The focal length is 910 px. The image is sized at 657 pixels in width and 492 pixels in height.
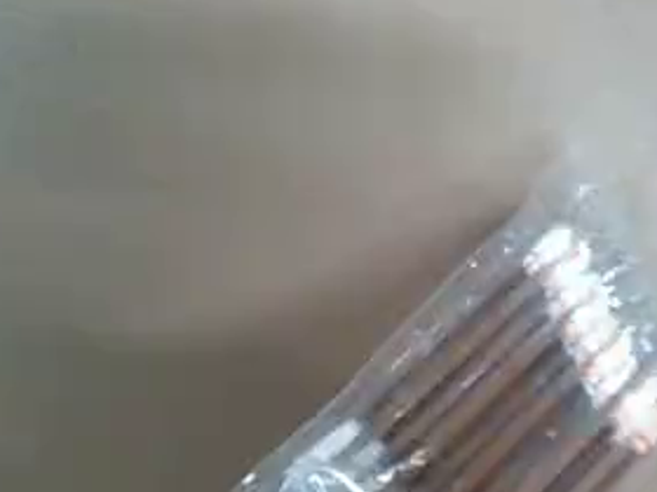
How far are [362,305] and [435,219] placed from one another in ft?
0.087

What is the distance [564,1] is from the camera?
0.205m

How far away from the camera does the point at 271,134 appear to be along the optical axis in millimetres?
213

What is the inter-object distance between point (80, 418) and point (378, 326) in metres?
0.076

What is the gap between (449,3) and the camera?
207 mm

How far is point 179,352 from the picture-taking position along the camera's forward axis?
22.0 centimetres

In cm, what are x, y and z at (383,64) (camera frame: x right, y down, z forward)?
(1.3, -4.0, 21.0)

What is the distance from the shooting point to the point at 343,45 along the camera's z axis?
0.688ft

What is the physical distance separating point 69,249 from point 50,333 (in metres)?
0.021

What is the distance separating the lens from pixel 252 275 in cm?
21.7

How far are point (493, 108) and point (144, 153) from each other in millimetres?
80

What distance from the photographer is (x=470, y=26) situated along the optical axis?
0.207 meters

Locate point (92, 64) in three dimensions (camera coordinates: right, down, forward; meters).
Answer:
(-0.052, -0.039, 0.214)

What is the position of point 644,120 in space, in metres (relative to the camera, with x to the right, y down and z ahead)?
(0.072, -0.029, 0.207)

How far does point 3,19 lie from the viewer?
215 millimetres

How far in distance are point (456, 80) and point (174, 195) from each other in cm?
6.9

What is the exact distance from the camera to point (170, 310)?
0.219 meters

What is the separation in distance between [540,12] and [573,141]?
2.9 cm
